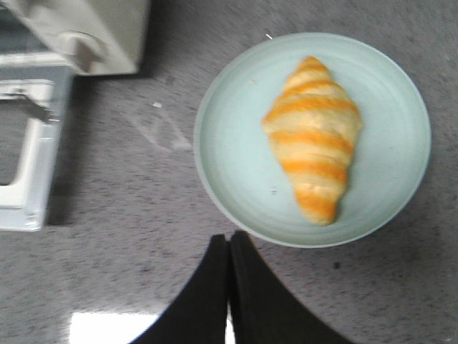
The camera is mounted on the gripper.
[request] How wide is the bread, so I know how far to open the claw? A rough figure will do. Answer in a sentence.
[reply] The bread measures 0.08 m across.
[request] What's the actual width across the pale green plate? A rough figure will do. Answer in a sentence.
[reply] The physical width of the pale green plate comes out to 0.20 m.
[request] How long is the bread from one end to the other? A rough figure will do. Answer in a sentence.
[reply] The maximum extent of the bread is roughly 0.12 m.
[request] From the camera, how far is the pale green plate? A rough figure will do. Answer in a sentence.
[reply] The pale green plate sits 0.33 m from the camera.
